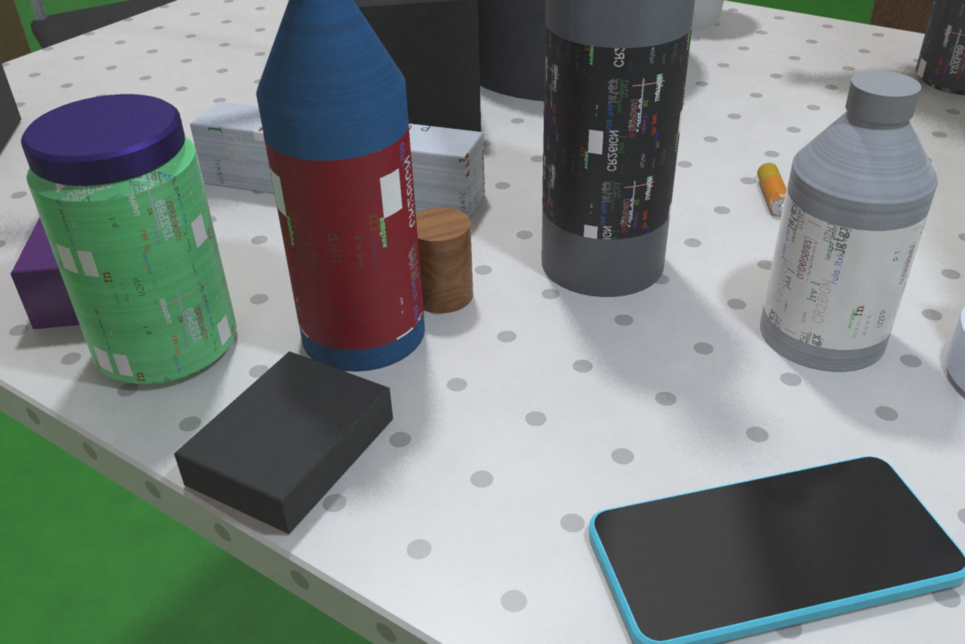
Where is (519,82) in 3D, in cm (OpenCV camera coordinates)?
(3.1, -20.0, 75.6)

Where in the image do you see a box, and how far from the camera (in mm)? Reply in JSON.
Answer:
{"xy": [286, 440], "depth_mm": 413}

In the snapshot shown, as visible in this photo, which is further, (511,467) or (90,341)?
(90,341)

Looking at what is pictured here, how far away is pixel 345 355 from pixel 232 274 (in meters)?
0.127

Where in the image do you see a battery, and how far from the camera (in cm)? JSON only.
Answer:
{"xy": [772, 187], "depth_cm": 60.7}

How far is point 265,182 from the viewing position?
0.639 meters

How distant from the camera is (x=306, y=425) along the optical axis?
0.420m

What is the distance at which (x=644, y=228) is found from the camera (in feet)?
1.676

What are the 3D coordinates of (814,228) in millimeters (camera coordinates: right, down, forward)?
(160, -45, 437)

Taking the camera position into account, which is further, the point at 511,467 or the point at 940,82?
the point at 940,82

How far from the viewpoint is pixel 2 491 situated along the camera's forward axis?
157.8 cm

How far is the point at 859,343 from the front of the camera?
464 millimetres

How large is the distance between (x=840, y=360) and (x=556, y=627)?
8.59 inches

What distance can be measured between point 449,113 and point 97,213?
340 mm

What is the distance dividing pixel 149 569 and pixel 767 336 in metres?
1.226

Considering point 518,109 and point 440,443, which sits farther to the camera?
point 518,109

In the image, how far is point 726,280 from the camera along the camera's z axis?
544 mm

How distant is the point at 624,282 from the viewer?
1.734ft

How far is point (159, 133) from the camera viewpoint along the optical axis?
415 mm
